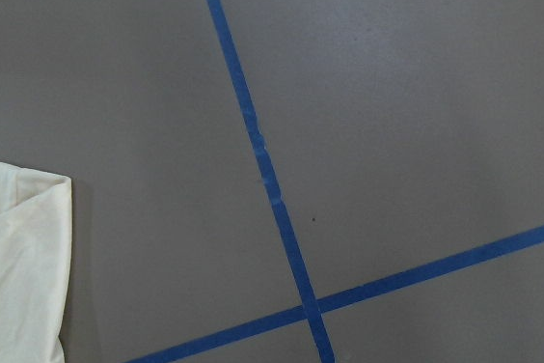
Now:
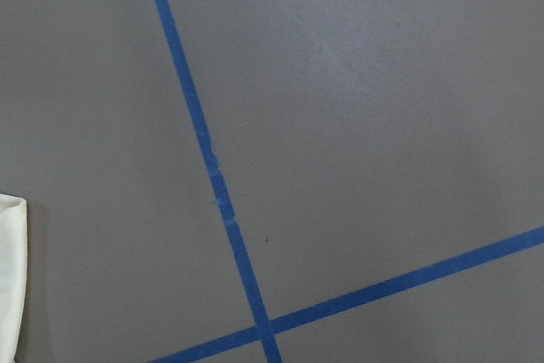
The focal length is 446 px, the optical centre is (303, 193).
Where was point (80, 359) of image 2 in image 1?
[124, 336]
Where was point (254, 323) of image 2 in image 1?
[300, 302]
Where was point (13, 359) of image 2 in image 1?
[58, 336]
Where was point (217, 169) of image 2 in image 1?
[263, 148]
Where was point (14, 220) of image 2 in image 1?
[60, 198]
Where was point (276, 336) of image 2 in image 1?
[323, 315]
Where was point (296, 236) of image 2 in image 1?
[344, 215]
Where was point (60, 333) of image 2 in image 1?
[104, 310]
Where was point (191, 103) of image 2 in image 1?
[237, 82]
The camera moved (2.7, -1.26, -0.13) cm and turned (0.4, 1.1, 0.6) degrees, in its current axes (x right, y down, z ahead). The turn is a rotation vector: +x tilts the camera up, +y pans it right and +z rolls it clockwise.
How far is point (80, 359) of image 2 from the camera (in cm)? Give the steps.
Same point in image 1: (124, 336)
Lens distortion: small
Without the rotation = (124, 336) rotated by (-0.4, -1.1, -0.6) degrees = (115, 343)
Parallax in x = 115 − 80 = 35 px
Pixels from centre = 115 − 303 = -188 px
Depth = (focal length × move right − pixels from centre × move ahead) ÷ parallax = (446 × 2.7 − (-188) × (-0.13)) ÷ 35 = (1204.2 − 24.44) ÷ 35 = 1179.76 ÷ 35 = 33.7 cm
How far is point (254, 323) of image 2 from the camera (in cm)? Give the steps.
Same point in image 1: (300, 302)
Lens distortion: small
Without the rotation = (300, 302) rotated by (-0.4, -1.1, -0.6) degrees = (293, 305)
Parallax in x = 293 − 254 = 39 px
Pixels from centre = 293 − 303 = -10 px
Depth = (focal length × move right − pixels from centre × move ahead) ÷ parallax = (446 × 2.7 − (-10) × (-0.13)) ÷ 39 = (1204.2 − 1.3) ÷ 39 = 1202.9 ÷ 39 = 30.8 cm
